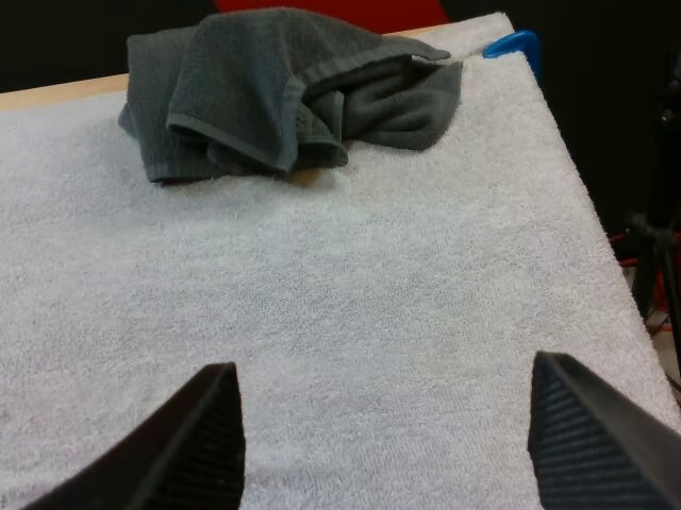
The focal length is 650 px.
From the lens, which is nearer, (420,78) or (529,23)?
(420,78)

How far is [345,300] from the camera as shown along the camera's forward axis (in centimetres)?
41.6

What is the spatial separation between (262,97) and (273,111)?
1.5 centimetres

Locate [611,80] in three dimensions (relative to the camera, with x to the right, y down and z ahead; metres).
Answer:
(0.336, -0.237, 0.835)

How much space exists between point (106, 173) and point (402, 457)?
1.239 feet

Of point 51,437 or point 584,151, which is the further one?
point 584,151

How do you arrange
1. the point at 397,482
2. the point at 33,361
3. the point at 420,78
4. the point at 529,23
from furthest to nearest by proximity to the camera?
1. the point at 529,23
2. the point at 420,78
3. the point at 33,361
4. the point at 397,482

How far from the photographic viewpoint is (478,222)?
447 mm

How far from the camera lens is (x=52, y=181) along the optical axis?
57.3 centimetres

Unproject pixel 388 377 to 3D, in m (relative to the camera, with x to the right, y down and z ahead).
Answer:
(0.023, 0.064, 0.368)

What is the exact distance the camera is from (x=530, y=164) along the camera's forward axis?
0.482 metres

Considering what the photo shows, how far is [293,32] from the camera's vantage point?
49.6 centimetres

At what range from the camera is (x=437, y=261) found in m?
0.427

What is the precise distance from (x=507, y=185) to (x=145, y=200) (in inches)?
11.27

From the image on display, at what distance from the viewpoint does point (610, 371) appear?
34.9 centimetres

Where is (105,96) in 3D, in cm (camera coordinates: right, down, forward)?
(-24.5, -17.1, 66.0)

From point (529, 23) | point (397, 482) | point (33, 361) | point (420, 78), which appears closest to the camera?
point (397, 482)

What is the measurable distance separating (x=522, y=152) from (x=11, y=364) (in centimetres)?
38.9

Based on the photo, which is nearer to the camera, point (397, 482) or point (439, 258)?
point (397, 482)

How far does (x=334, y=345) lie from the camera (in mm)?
391

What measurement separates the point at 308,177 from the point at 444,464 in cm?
26.5

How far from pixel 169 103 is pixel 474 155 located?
24.8cm

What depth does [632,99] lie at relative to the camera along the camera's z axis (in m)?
0.854
